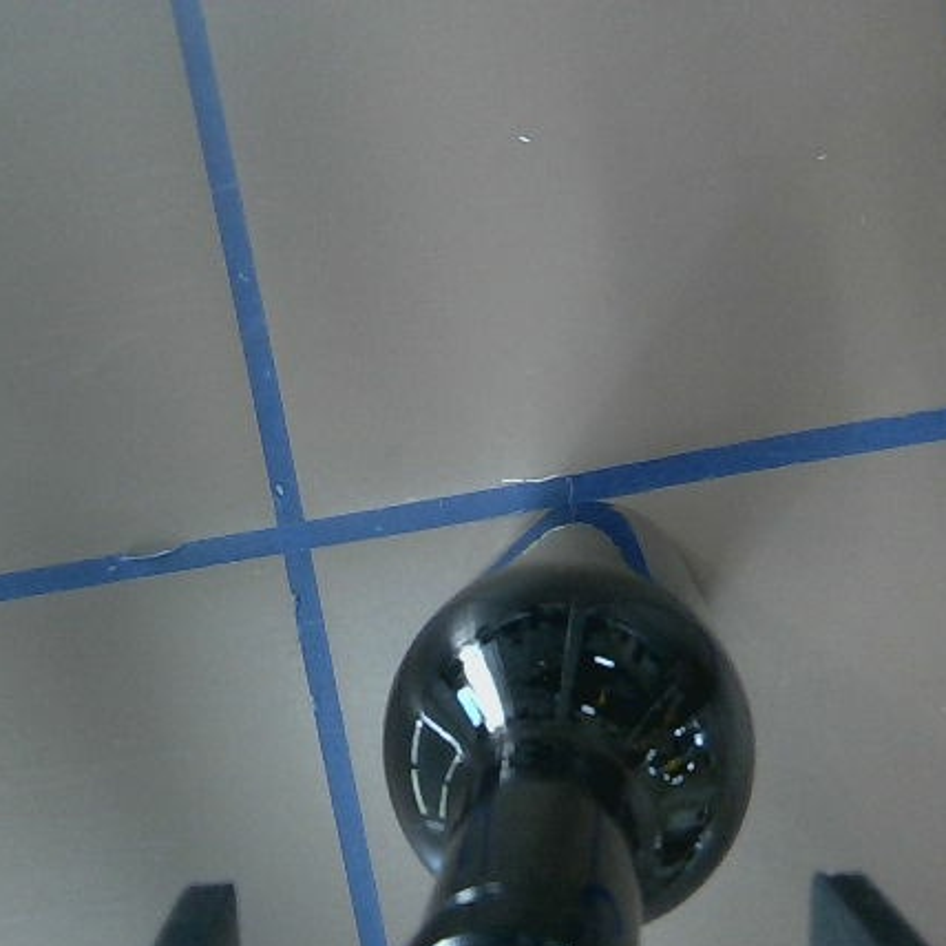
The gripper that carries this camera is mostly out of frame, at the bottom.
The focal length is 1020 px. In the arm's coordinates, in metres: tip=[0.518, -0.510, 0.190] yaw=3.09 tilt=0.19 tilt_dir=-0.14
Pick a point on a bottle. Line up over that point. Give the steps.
Bottle: pixel (571, 730)
Where the gripper would land: (587, 658)
Error right in the image ~ 0.008 m
Error up in the image ~ 0.025 m (measured parallel to the ground, though from here the point appears below the landing spot)
Image right, in the arm's axes = (cos(yaw), sin(yaw)) = (cos(3.09), sin(3.09)) = (-0.999, 0.052)
Image up, in the arm's axes = (-sin(yaw), cos(yaw)) = (-0.052, -0.999)
Move = error right * image right + error up * image up = 0.008 * (-0.999, 0.052) + 0.025 * (-0.052, -0.999) = (-0.009, -0.025) m
Goal = tip + move = (0.518, -0.510) + (-0.009, -0.025) = (0.509, -0.535) m
Distance to move = sqrt((-0.009)**2 + (-0.025)**2) = 0.027 m
Lined up already (within 0.02 m)? 0.027 >= 0.02, so no
